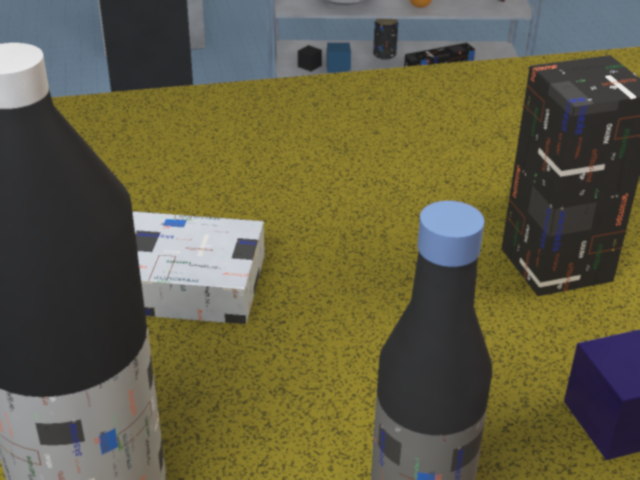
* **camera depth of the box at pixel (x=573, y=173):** 70.1 cm
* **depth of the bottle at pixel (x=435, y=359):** 47.3 cm
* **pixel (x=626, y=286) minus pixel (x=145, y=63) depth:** -98.9 cm
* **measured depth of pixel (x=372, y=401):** 67.1 cm
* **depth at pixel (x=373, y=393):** 67.7 cm
